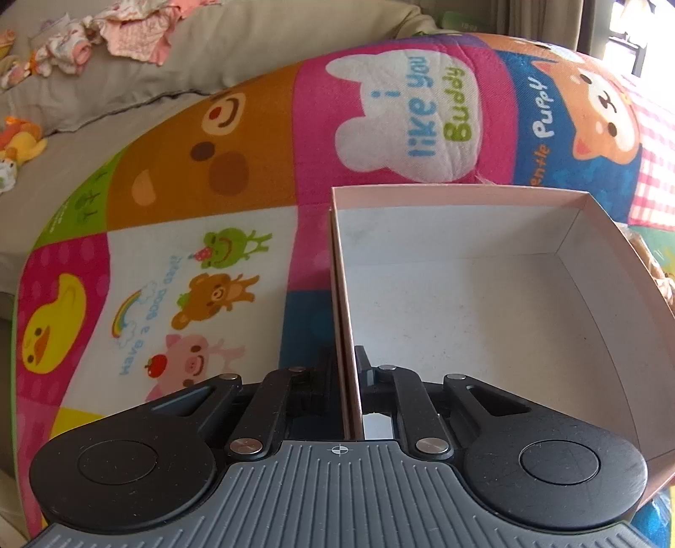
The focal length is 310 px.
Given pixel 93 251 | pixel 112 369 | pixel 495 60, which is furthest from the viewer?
pixel 93 251

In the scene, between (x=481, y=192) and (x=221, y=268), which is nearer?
(x=481, y=192)

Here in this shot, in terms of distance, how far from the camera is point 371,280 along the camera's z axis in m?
0.197

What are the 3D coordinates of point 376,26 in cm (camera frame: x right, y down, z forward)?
(9.2, -64.4, 61.0)

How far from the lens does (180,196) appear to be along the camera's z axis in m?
0.249

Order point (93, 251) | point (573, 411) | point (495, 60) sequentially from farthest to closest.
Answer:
point (93, 251), point (495, 60), point (573, 411)

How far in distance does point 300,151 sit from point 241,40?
680 mm

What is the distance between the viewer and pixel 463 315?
0.608 ft

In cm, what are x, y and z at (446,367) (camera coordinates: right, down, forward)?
(5.9, 4.8, 16.3)

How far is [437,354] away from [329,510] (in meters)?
0.137

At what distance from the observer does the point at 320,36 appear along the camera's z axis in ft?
2.066

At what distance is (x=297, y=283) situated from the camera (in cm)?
21.2

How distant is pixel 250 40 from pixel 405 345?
0.847 meters

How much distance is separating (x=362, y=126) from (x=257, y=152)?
89mm

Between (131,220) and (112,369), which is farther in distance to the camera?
(131,220)

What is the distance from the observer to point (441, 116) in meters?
0.232

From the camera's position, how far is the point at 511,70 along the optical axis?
22.3 centimetres

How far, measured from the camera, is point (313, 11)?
58.8cm

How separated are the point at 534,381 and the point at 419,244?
116mm

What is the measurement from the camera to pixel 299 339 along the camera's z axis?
183 mm

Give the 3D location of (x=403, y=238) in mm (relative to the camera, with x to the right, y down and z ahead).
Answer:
(39, -26, 193)

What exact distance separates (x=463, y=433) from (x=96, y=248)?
1.137ft

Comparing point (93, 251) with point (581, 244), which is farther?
point (93, 251)
